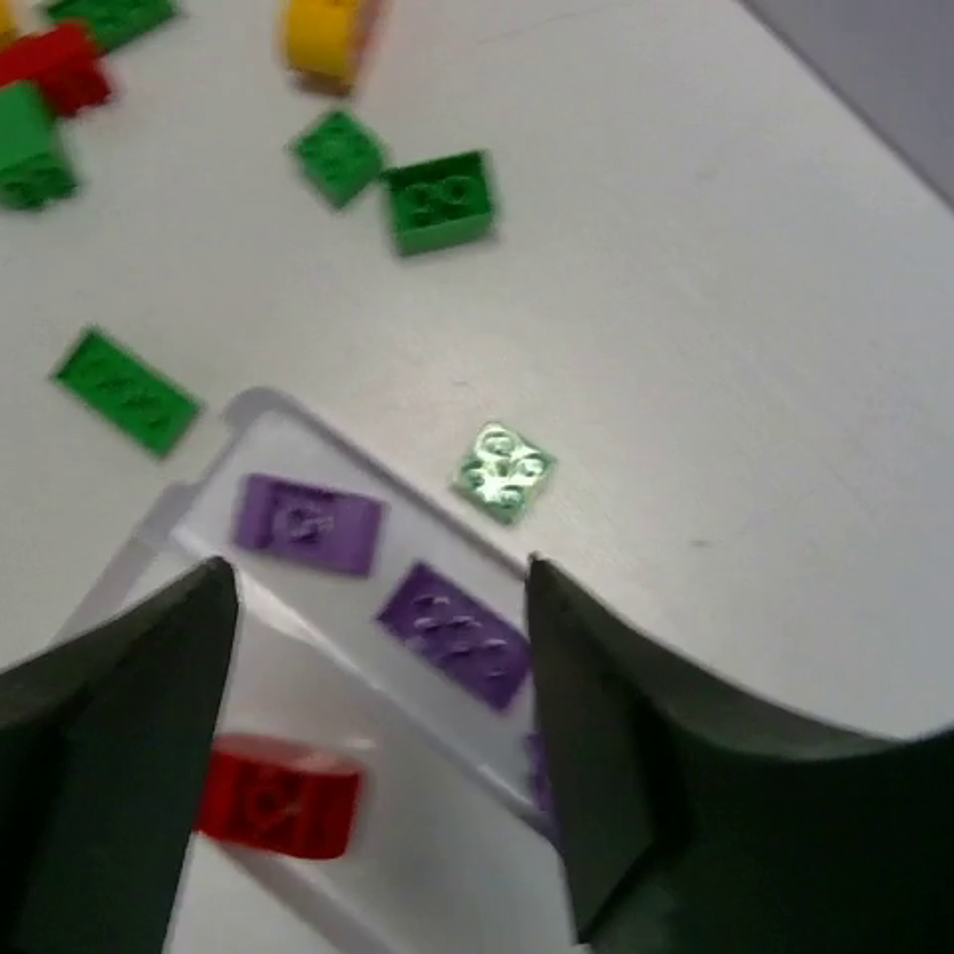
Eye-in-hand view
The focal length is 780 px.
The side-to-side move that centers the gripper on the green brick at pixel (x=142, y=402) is 118 millimeters to the left.
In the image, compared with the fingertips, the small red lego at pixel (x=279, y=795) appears lower.
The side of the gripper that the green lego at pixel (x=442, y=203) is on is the right.
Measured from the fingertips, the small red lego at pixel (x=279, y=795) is 177 millimeters away.
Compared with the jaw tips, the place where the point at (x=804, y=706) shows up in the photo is lower.
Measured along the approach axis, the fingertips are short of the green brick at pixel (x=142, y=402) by 171 millimeters.
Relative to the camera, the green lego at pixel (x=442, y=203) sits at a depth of 341 millimeters.
